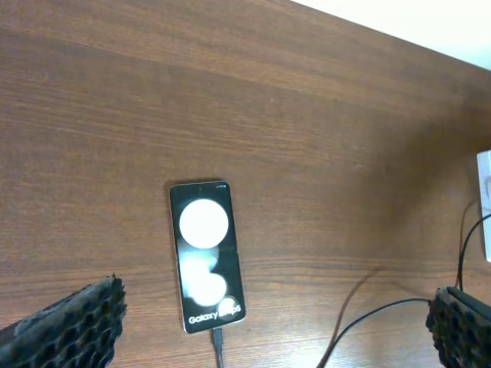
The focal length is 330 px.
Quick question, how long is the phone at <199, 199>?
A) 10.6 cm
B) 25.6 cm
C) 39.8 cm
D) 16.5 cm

D)

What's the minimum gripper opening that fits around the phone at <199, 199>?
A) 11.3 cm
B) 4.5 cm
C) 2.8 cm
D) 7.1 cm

D)

